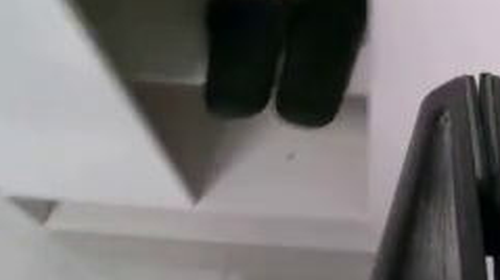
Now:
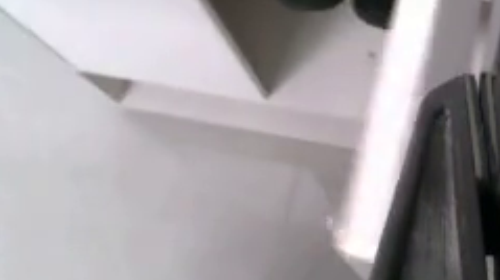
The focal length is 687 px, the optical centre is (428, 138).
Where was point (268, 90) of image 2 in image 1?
[197, 196]
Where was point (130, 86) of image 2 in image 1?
[55, 208]
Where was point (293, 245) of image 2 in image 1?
out of view
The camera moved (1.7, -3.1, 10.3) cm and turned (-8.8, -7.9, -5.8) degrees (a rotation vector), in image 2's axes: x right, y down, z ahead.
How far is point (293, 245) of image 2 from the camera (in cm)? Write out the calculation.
Same point in image 1: out of view, so can't triangulate
Depth by eye ≈ 102.2 cm
